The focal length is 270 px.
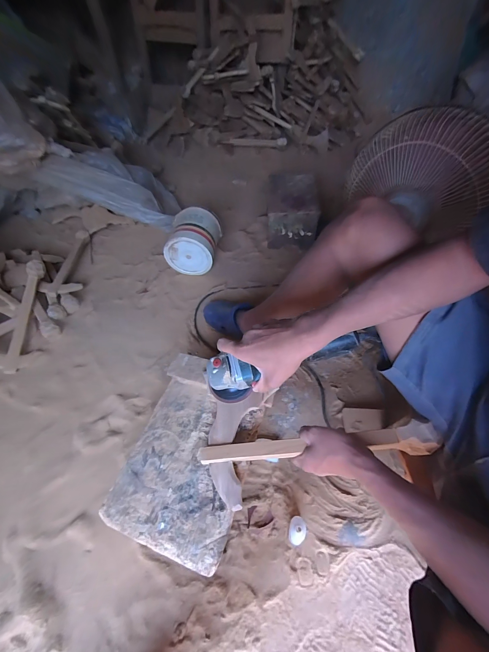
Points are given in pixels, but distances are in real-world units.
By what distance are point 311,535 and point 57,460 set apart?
0.58m

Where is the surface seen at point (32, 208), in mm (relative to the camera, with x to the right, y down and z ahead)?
(-918, -507, 1159)

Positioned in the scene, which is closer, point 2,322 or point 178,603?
point 178,603

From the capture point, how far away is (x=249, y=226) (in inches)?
48.20

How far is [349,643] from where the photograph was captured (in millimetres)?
440

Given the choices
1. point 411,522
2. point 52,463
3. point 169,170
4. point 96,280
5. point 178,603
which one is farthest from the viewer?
point 169,170

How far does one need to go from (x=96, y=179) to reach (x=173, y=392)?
95.2 centimetres

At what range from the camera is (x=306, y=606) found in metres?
0.47

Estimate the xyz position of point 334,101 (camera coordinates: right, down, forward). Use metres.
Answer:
(0.522, -1.297, 1.549)

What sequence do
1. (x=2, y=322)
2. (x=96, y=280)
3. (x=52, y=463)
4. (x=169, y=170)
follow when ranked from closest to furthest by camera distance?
(x=52, y=463) → (x=2, y=322) → (x=96, y=280) → (x=169, y=170)

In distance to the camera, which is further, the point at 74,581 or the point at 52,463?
the point at 52,463

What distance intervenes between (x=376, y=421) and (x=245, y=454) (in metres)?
0.37

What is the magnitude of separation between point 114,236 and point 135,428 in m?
0.87

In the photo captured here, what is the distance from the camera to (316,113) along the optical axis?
1554 millimetres

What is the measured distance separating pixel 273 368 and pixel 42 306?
2.769ft

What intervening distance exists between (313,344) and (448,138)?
0.44 m

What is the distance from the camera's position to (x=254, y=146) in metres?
1.54

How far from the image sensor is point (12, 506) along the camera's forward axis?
56.7cm

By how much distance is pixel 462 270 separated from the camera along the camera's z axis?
319mm

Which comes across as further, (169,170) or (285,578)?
(169,170)

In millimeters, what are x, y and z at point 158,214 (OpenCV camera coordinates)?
(-359, -467, 1122)

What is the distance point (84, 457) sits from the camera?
2.062 ft

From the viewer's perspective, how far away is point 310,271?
53.0 cm
